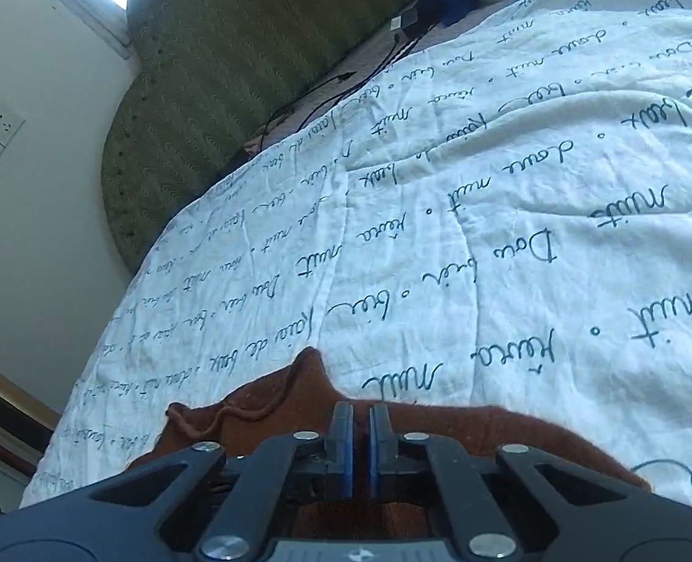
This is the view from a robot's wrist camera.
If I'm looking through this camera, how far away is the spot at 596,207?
0.20 m

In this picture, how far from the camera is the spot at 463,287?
0.24 m

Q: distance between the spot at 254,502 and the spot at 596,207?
0.21 m

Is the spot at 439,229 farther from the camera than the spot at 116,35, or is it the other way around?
the spot at 116,35

